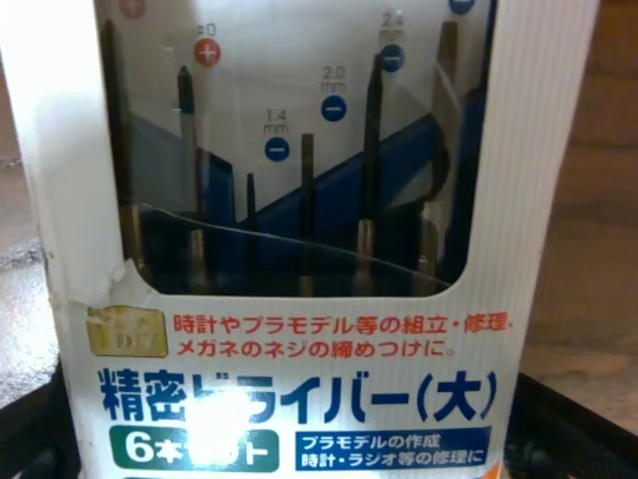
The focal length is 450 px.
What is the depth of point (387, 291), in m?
0.067
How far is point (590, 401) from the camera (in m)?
0.101
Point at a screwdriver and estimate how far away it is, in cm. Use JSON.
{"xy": [363, 290], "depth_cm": 6.7}
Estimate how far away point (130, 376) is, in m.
0.070
